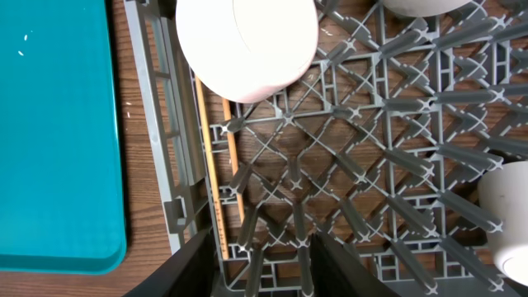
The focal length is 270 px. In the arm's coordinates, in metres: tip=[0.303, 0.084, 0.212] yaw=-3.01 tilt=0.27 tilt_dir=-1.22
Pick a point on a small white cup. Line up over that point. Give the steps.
Small white cup: pixel (503, 184)
Where the gripper would land: (273, 147)
Error right in the picture ~ 0.203 m
Error up in the picture ~ -0.019 m
Picture right, in the arm's axes = (cos(yaw), sin(yaw)) = (cos(-3.01), sin(-3.01)) = (-0.991, -0.131)
Picture up, in the arm's axes = (-sin(yaw), cos(yaw)) = (0.131, -0.991)
Move = error right * picture right + error up * picture up = 0.203 * (-0.991, -0.131) + (-0.019) * (0.131, -0.991) = (-0.204, -0.008) m
New position = tip + move = (0.303, 0.084) + (-0.204, -0.008) = (0.099, 0.076) m
Distance to move = sqrt((-0.204)**2 + (-0.008)**2) = 0.204 m
Lined up before the move (within 0.02 m)? 0.204 >= 0.02, so no
